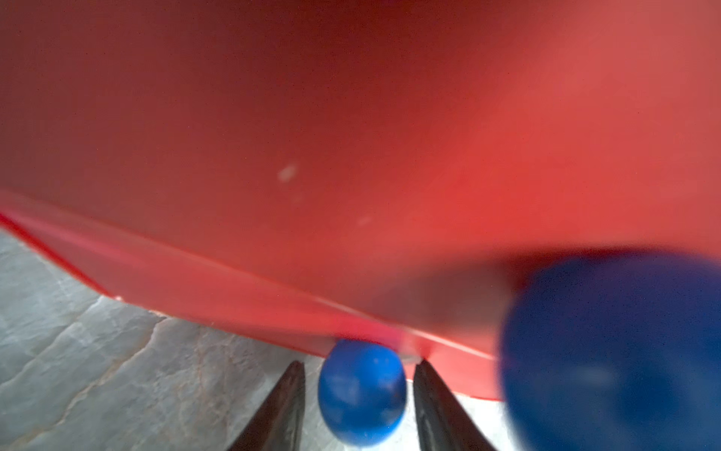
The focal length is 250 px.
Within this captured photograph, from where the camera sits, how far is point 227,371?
10.5 centimetres

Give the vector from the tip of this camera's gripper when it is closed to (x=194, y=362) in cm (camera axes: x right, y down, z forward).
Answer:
(-6.6, 0.0, 0.6)

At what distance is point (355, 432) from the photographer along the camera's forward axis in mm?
75

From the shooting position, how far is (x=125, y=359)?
0.305 ft

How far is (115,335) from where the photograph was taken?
0.094 meters

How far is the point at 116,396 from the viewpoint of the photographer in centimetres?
8.8

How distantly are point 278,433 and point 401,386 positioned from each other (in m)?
0.038

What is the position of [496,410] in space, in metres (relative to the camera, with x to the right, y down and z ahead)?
(0.083, 0.103, 0.151)

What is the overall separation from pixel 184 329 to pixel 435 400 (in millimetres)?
99

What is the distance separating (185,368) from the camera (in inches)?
3.91

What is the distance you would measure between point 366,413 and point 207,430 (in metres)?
0.065

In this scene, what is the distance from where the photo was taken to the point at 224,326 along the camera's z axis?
0.341 feet

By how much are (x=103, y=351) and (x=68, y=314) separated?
18 mm

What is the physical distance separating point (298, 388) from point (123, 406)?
6.2cm

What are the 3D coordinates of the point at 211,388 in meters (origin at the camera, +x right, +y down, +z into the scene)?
(-0.058, 0.060, 0.100)

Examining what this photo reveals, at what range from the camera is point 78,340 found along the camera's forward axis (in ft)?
0.294

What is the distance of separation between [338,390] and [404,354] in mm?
29

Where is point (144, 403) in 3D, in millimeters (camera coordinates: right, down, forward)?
(-77, 59, 90)

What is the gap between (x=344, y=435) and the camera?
0.077 meters
